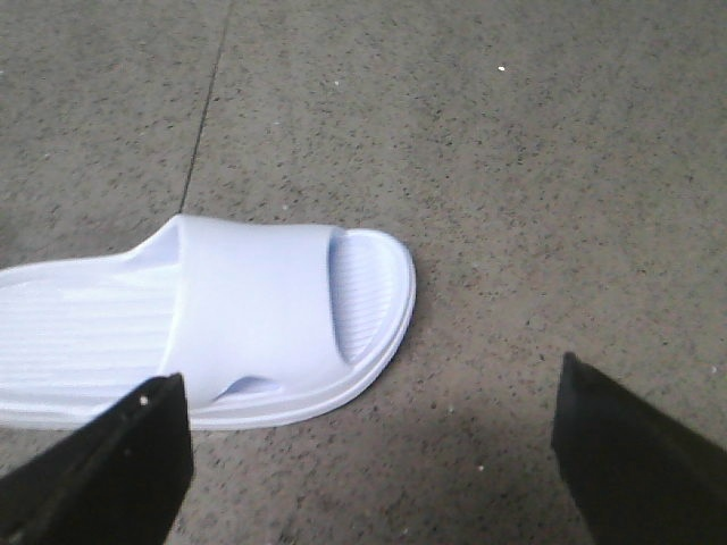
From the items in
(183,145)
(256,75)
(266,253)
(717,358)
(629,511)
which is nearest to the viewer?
(629,511)

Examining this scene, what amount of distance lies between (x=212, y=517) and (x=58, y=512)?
0.712 ft

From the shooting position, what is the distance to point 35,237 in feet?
1.123

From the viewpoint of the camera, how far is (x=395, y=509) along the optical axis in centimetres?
27.0

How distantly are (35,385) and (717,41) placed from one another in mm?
554

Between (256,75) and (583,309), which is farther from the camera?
(256,75)

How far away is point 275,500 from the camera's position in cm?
27.1

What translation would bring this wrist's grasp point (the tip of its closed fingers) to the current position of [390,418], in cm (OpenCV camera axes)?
(1.3, 5.1, 17.7)

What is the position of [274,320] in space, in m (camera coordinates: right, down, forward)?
(-0.042, 0.030, 0.272)

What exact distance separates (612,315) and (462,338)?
91 millimetres

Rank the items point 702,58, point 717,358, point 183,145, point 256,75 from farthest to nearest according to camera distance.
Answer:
point 702,58, point 256,75, point 183,145, point 717,358

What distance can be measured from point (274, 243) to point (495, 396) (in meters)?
0.144

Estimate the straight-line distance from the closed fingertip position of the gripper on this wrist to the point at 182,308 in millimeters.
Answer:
166

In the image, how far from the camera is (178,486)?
0.360 feet

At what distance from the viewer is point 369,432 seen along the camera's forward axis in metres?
0.289

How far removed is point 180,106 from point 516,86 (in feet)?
0.827

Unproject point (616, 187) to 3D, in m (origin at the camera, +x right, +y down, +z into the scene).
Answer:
(0.173, -0.048, 0.381)

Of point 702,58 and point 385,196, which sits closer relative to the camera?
point 385,196

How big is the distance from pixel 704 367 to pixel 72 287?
0.347 meters

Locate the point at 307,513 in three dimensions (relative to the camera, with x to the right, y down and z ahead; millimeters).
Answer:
(-25, 121, 268)

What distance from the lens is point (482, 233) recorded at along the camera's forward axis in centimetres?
35.7

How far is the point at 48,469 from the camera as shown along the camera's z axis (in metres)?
0.080

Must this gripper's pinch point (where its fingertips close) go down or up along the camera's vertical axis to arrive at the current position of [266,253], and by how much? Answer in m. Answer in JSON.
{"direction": "up", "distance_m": 0.035}

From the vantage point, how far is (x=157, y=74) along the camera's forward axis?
0.422 m

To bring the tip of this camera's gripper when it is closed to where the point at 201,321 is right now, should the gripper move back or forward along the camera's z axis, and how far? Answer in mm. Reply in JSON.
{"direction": "forward", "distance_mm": 143}

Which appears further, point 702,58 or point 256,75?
point 702,58

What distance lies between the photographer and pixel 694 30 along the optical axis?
478mm
